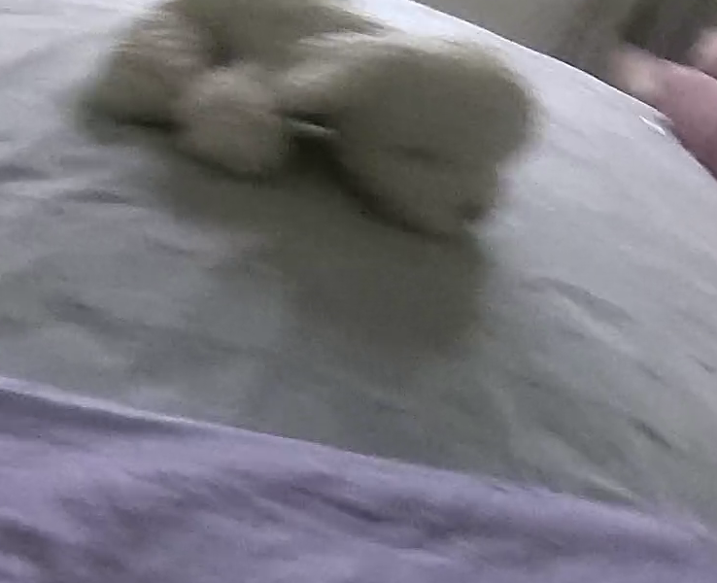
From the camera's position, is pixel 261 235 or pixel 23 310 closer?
pixel 23 310

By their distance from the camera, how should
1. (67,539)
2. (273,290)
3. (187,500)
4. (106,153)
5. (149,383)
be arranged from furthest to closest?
(106,153), (273,290), (149,383), (187,500), (67,539)

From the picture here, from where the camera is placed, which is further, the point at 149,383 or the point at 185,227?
the point at 185,227

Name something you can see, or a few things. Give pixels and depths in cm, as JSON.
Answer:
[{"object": "plush toy", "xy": [309, 86], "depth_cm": 39.7}, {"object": "bed", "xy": [591, 389], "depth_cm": 36.8}]

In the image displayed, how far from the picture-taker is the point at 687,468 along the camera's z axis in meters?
0.347

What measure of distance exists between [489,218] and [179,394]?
0.997ft

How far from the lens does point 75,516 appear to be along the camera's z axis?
0.586ft

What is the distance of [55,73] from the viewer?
0.463 m

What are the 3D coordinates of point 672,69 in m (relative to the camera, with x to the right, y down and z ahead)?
(0.600, -0.449, 1.261)

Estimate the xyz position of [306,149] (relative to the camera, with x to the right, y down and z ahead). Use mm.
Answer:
(-32, -94, 474)

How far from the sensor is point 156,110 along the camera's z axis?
0.428 metres

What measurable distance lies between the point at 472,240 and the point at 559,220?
0.437ft

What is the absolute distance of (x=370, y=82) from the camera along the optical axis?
395 mm

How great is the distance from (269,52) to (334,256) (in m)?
0.161

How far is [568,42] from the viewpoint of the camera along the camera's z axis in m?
2.109

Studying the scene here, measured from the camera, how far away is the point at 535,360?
37.0 cm

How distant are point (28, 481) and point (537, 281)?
0.342 metres

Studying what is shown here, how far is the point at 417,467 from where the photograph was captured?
0.245m
